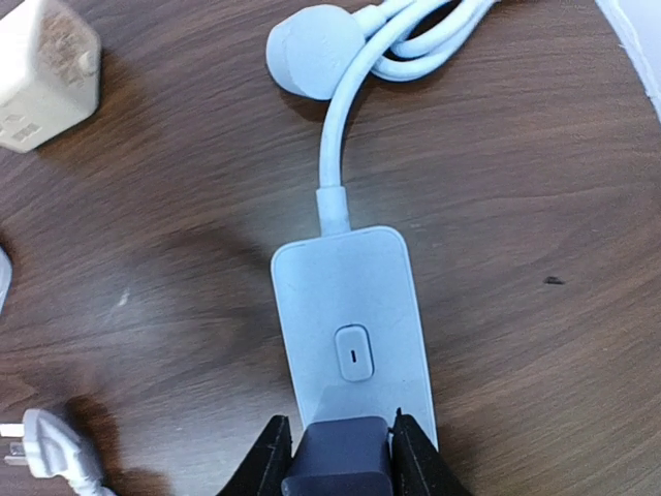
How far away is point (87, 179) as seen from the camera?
141 millimetres

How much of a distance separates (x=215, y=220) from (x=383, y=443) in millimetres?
105

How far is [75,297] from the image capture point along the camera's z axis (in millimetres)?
138

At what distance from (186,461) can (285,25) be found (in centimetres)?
19.1

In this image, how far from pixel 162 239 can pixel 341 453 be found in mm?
111

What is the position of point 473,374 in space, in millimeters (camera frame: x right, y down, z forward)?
(58, 54, 133)

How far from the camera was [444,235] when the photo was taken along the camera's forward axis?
5.39 inches

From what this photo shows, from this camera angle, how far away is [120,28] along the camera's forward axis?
147 millimetres

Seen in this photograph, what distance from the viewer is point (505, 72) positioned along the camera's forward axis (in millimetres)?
141

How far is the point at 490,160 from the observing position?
0.454 ft

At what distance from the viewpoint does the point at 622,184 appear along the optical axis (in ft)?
0.449

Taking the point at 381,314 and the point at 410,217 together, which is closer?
the point at 381,314

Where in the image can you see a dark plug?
(339, 460)

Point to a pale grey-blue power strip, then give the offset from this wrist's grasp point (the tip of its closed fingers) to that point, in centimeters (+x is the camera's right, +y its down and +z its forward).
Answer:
(351,331), offset (0.3, -2.9, 1.2)

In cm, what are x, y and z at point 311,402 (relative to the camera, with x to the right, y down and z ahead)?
(-0.8, 5.0, 10.5)

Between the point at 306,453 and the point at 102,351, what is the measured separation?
0.115 metres

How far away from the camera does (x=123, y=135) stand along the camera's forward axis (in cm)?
14.2

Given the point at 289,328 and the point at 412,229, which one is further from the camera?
the point at 412,229

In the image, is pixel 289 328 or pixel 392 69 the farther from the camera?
pixel 392 69
